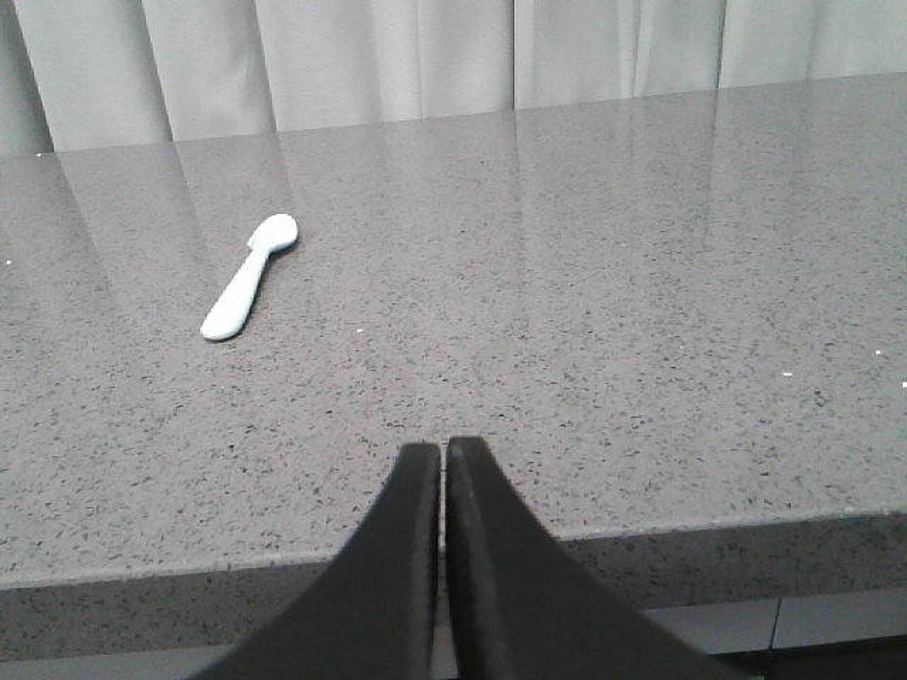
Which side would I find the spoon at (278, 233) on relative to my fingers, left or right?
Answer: left
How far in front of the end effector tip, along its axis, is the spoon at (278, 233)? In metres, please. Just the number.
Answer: 0.369
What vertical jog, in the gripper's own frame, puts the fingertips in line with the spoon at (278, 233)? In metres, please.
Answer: 0.057 down
